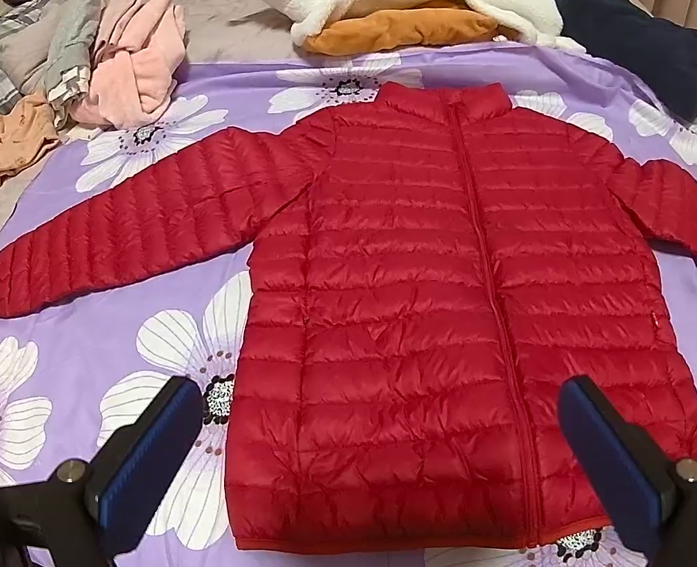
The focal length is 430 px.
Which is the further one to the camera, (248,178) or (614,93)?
(614,93)

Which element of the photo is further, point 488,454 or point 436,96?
point 436,96

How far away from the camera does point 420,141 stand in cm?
50.0

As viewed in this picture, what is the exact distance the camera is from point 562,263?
1.197 ft

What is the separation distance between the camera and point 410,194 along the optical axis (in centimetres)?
43.9

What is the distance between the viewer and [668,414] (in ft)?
0.892

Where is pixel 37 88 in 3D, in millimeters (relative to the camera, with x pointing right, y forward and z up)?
(-675, 655, 395)

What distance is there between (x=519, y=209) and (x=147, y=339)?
401mm

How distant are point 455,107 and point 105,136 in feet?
1.805

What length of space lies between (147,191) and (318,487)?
381 millimetres

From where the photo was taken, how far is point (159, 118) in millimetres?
624

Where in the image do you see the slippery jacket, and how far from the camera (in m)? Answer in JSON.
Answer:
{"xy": [453, 305], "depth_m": 0.340}

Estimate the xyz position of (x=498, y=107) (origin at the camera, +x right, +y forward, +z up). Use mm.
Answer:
(204, 527, 243)

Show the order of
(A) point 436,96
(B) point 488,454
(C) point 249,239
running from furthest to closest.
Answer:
(A) point 436,96
(C) point 249,239
(B) point 488,454

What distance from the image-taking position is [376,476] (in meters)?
0.267

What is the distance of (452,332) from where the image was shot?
319 mm

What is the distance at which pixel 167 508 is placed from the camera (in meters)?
0.283

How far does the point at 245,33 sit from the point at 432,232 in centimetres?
54.5
